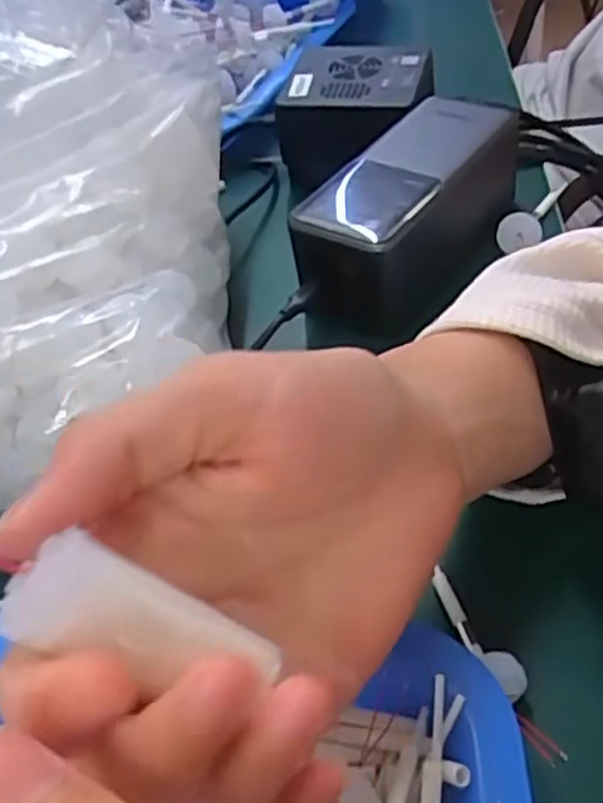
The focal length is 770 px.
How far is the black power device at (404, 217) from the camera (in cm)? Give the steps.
Edges: (304, 287), (517, 112)
Actual size ≈ 13.1 cm
Apparent size = √((517 - 304)² + (287 - 112)²) = 276 px
Distance = focal length × actual size / apparent size = 770 × 13.1 / 276 = 36.5 cm
